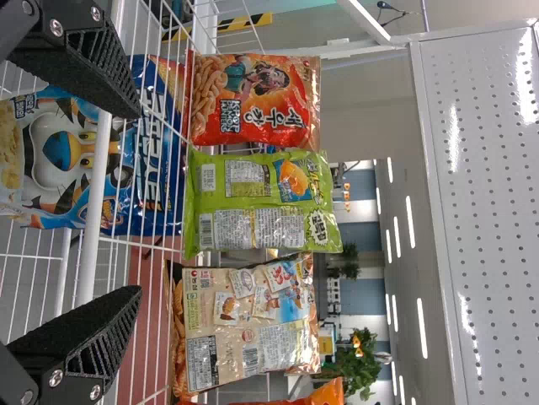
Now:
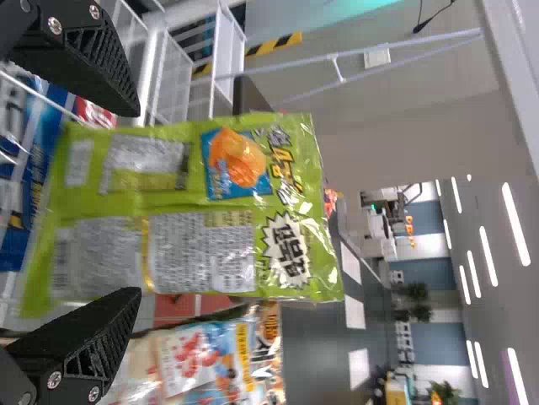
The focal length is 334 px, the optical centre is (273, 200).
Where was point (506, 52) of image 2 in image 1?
[426, 139]
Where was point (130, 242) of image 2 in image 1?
[245, 222]
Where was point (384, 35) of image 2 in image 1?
[343, 31]
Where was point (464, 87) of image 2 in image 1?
[406, 88]
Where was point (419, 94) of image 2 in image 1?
[371, 89]
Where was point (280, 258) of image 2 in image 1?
[315, 231]
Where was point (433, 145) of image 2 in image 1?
[377, 132]
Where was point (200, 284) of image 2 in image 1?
[279, 243]
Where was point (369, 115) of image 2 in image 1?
[328, 102]
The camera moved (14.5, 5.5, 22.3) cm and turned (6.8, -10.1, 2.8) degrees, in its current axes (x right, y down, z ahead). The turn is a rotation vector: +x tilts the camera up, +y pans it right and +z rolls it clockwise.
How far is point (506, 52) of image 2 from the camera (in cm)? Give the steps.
Match in image 1: (426, 139)
Lens distortion: small
Without the rotation = (426, 139) rotated by (-6.8, 10.1, -2.8) degrees = (498, 166)
Shift in y = 166 - 52 = 114 px
Pixels from centre = 166 - 200 = -34 px
Depth = (focal length · move down - pixels from centre · move ahead) / shift = (334 · 5.5 - (-34) · 22.3) / 114 = (1837 - (-758.2)) / 114 = 2595.2 / 114 = 22.8 cm
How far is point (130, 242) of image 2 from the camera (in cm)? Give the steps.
Match in image 1: (245, 222)
Lens distortion: small
Without the rotation = (245, 222) rotated by (-6.8, 10.1, -2.8) degrees = (306, 262)
Shift in x = 306 - 130 = 176 px
Pixels from centre = 306 - 273 = 33 px
Depth = (focal length · move right - pixels from centre · move ahead) / shift = (334 · 14.5 - 33 · 22.3) / 176 = (4843 - 735.9) / 176 = 4107.1 / 176 = 23.3 cm
